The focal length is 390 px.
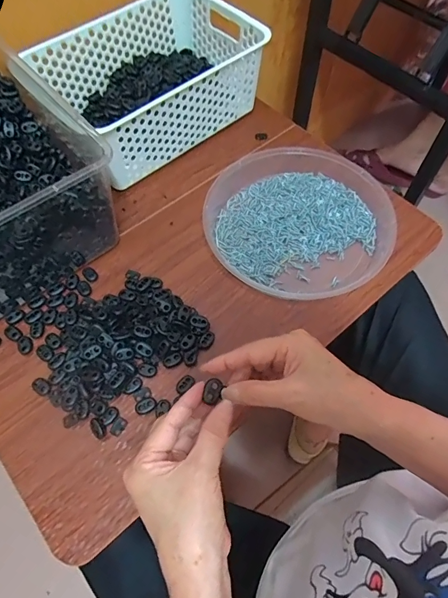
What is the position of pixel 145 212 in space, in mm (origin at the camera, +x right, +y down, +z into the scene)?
(-109, -120, 552)

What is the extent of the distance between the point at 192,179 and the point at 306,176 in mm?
166

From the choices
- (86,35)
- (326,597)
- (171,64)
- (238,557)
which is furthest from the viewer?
(171,64)

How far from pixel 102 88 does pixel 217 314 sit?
0.427 metres

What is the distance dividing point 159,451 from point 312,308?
0.262m

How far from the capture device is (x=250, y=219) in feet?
1.738

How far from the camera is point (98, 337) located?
0.438 m

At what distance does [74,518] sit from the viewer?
1.227 feet

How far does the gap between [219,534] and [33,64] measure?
24.32 inches

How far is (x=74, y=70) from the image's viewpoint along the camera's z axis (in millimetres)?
590

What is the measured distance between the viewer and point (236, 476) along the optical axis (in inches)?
34.34

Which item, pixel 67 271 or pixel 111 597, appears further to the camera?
pixel 67 271

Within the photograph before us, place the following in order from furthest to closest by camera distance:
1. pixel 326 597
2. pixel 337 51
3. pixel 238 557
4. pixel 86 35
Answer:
1. pixel 337 51
2. pixel 86 35
3. pixel 238 557
4. pixel 326 597

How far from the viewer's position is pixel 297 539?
38.4 centimetres

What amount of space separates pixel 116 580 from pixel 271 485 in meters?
0.525

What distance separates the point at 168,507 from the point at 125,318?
23.4cm

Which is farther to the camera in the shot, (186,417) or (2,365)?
(2,365)

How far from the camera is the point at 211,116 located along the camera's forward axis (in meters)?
0.582

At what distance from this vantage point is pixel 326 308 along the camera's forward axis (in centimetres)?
47.6

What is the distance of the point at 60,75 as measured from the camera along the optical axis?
0.583 meters

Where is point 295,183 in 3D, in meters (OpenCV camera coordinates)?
(0.101, -0.163, 0.556)

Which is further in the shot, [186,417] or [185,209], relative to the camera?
[185,209]

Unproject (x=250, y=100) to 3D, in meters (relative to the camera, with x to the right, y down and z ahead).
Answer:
(0.042, -0.310, 0.622)
